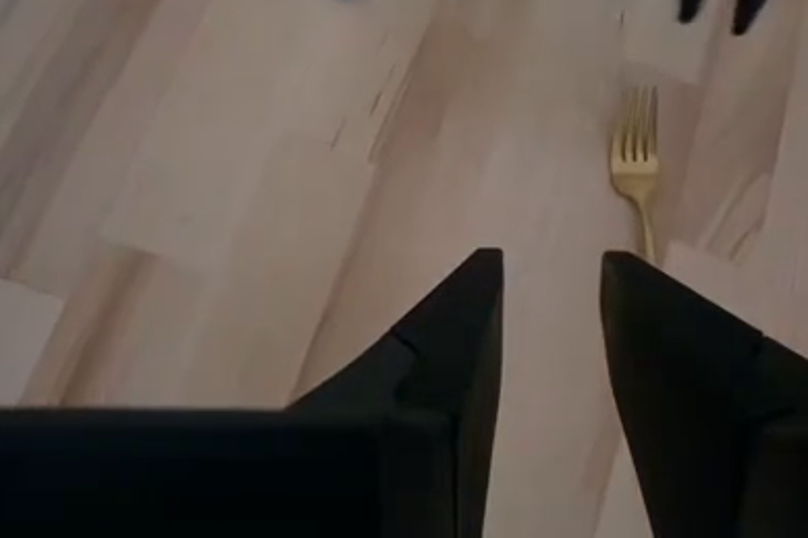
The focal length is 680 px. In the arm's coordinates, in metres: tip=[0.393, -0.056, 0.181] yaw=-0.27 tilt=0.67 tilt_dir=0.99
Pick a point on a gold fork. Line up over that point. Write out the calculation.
Gold fork: at (634, 169)
Spot straight below the gripper: (421, 337)
Gap right in the picture ≈ 0.097 m
Gap up in the picture ≈ 0.078 m
Picture right, in the arm's axes = (cos(yaw), sin(yaw)) = (cos(-0.27), sin(-0.27)) = (0.964, -0.267)
Picture up, in the arm's axes = (-sin(yaw), cos(yaw)) = (0.267, 0.964)
Move = gap right × picture right + gap up × picture up = 0.097 × (0.964, -0.267) + 0.078 × (0.267, 0.964) = (0.114, 0.049) m
Goal = tip + move = (0.393, -0.056) + (0.114, 0.049) = (0.507, -0.007) m
Distance to move = √(0.114² + 0.049²) = 0.124 m
Already lined up (within 0.02 m)? 0.124 ≥ 0.02, so no
